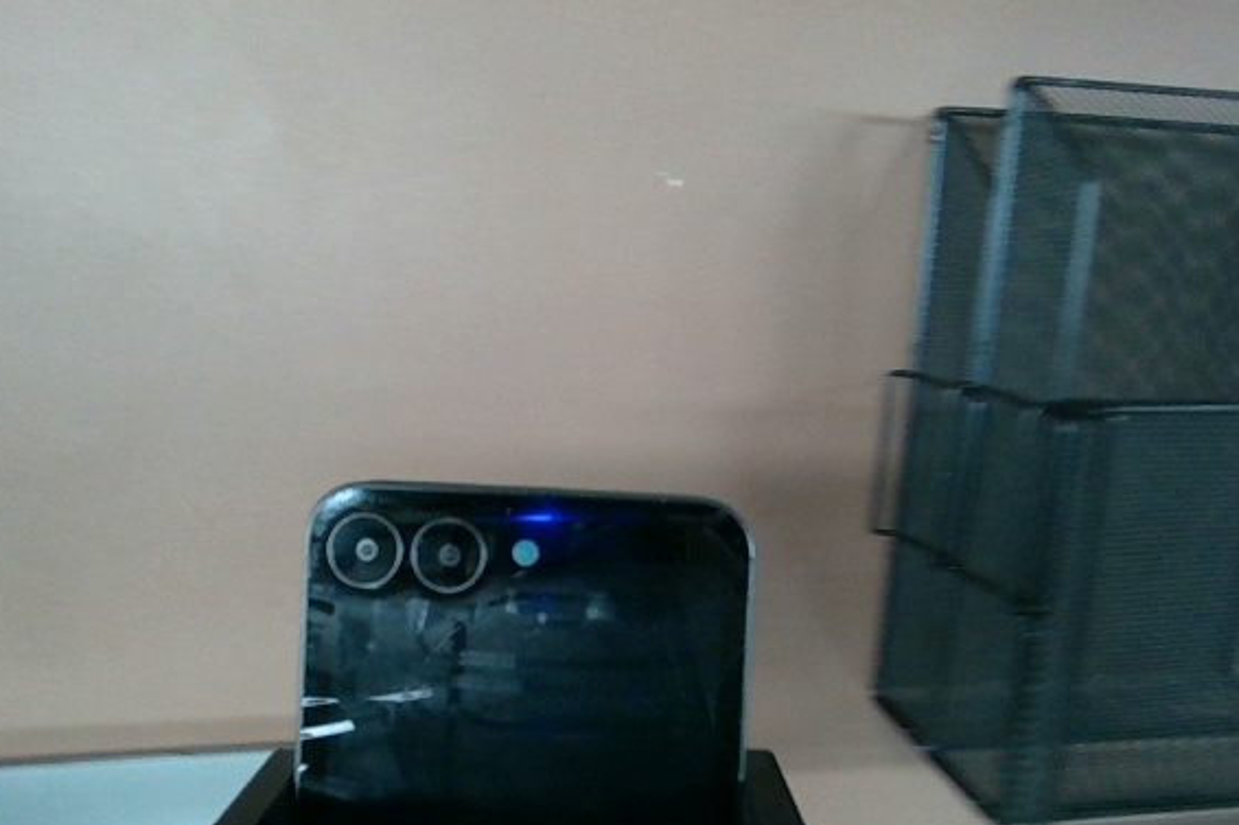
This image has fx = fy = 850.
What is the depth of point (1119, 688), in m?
0.512
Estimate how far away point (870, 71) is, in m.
0.423
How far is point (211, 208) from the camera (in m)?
0.393
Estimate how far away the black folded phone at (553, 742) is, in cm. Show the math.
Real size ≈ 7.4 cm
Edge pixels: (300, 734), (744, 749)
Size in pixels = √((744 − 300)² + (749 − 734)²) = 444 px
Depth = focal length × real size / size in pixels = 850 × 7.4 / 444 = 14.2 cm
